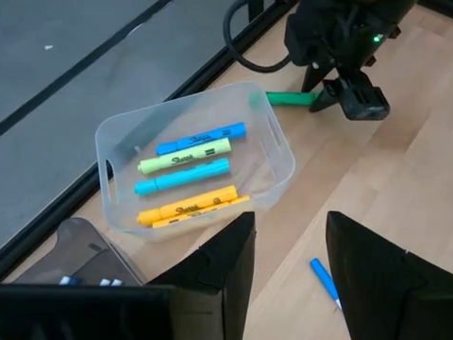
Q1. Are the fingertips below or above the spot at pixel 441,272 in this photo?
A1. The fingertips appear above the spot at pixel 441,272 in the photo.

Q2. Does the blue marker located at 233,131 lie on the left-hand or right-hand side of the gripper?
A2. Left, that's it.

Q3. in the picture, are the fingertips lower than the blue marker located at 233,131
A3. Yes.

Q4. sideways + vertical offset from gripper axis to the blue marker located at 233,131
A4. Move 3.8cm to the left and 3.2cm down.

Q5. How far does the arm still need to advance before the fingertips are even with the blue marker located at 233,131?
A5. 30.4cm.

